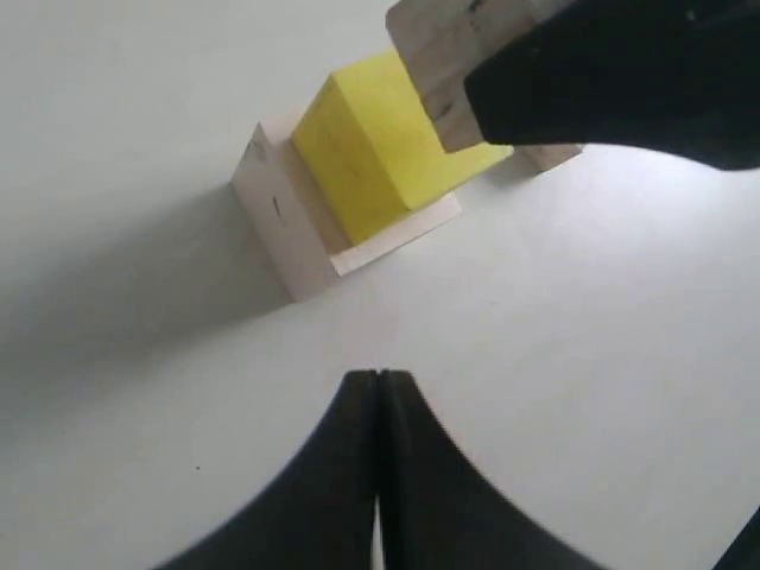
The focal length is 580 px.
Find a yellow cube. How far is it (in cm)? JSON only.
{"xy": [365, 137], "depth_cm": 21.8}
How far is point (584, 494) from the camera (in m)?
0.38
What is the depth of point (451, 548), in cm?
6.2
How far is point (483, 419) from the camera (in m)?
0.37
